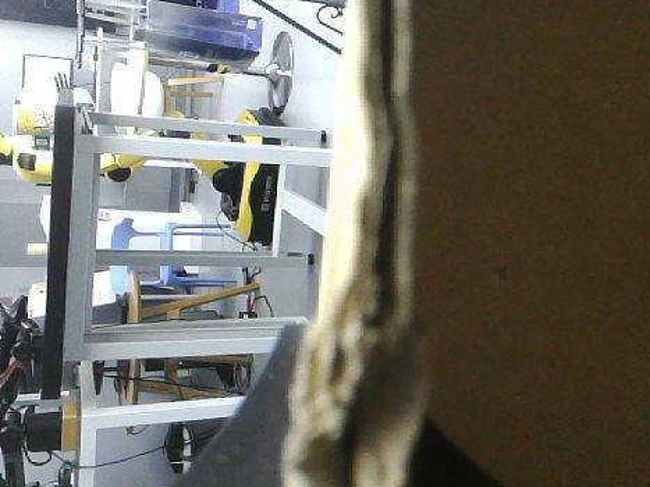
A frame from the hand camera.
depth to pixel 4,412 = 2.3 m.
pixel 276,118 depth from viewpoint = 4.5 m.
pixel 213,235 camera distance = 5.3 m.
pixel 212,259 camera depth = 4.6 m.
range pixel 4,412 to pixel 212,259 = 2.4 m.
